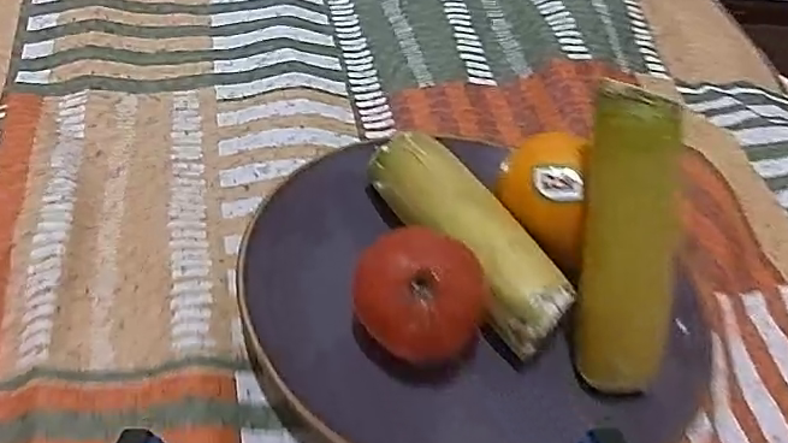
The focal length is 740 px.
Q1. Scanning upward from the bottom edge of the image, which of the tomato at (418, 293) or the orange at (549, 205) do you hit first?
A1. the tomato

Q2. Would sliding the tomato at (418, 293) rightward in the image start closing the horizontal gap to the orange at (549, 205)?
A2. yes

Q3. Drawing a vertical line through the tomato at (418, 293), how many of the orange at (549, 205) and the tomato at (418, 293) lie strictly to its right in the picture: none or one?
A3. one

